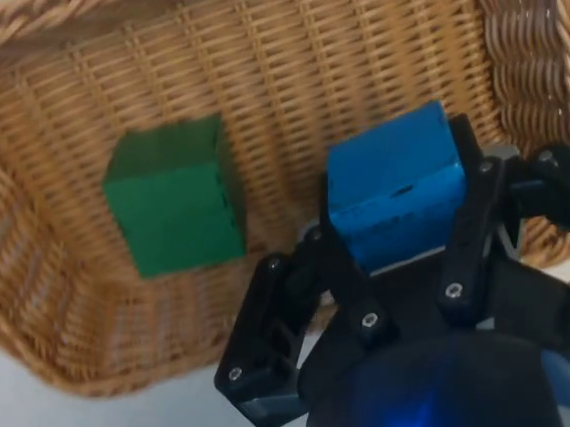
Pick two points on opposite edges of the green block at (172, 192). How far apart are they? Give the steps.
Real span ≈ 7.0 cm
Edges: (160, 127), (188, 268)
Span in pixels = √((188 - 160)² + (268 - 127)²) = 144 px
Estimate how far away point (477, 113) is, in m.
0.310
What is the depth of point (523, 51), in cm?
27.2
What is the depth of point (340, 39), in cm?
28.4
